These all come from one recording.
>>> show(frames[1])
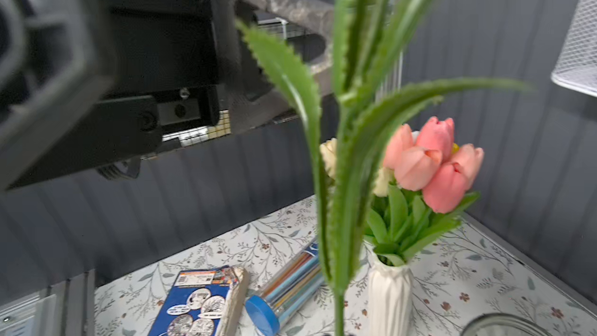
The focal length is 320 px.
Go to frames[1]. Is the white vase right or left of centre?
right
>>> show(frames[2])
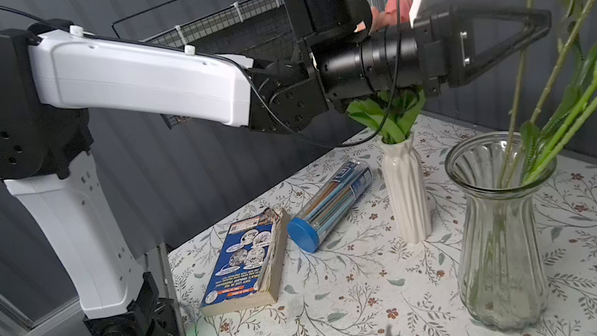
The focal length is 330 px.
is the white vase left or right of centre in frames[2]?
right
